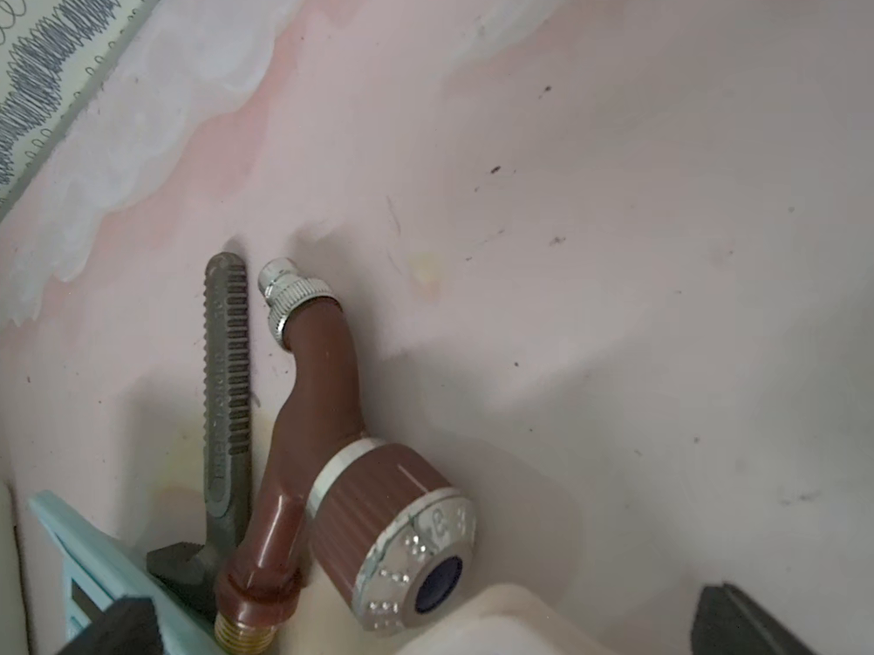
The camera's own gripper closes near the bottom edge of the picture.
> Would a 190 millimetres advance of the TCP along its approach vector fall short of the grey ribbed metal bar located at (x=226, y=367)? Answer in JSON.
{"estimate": false}
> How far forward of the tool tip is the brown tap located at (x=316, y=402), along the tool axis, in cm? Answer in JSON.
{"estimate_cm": 7.4}
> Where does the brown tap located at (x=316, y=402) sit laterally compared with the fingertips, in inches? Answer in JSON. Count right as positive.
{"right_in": -1.2}
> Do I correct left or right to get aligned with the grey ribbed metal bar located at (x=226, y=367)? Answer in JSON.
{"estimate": "left"}
